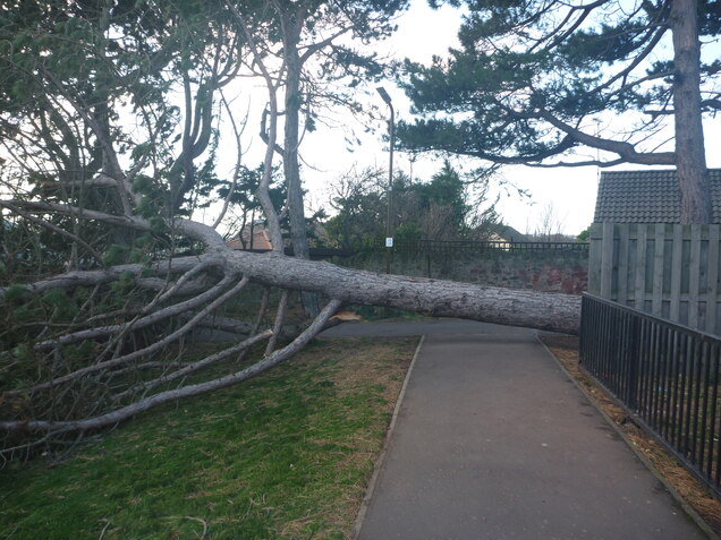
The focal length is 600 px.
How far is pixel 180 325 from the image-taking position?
32.8ft

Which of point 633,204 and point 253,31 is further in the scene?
point 633,204

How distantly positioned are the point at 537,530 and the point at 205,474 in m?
2.75

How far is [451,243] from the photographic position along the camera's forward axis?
18719 millimetres

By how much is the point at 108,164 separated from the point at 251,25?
13.2ft

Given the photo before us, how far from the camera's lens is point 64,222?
9.71m

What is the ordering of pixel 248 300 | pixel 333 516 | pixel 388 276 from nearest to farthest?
pixel 333 516 → pixel 388 276 → pixel 248 300

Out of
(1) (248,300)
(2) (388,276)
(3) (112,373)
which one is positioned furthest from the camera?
(1) (248,300)

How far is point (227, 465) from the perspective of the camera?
5166mm

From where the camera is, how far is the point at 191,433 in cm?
632

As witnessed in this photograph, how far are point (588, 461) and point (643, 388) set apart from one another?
3.34 feet

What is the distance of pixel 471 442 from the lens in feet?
16.7

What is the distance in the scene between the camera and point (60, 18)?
11.4 m

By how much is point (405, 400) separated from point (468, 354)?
2.53 metres

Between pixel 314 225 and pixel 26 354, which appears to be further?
pixel 314 225

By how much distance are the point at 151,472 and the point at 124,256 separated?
3651 millimetres

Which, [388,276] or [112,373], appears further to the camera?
[388,276]

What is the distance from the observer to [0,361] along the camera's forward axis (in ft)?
20.6

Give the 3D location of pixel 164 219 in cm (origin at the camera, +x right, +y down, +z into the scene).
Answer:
(-264, -69, 812)

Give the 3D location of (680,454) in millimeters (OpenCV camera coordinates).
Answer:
(2297, 1325, 4307)

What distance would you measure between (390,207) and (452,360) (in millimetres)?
8800

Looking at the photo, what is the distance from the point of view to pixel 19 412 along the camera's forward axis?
20.2 ft

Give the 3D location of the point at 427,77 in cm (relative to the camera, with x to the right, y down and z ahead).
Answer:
(160, -458, 1429)
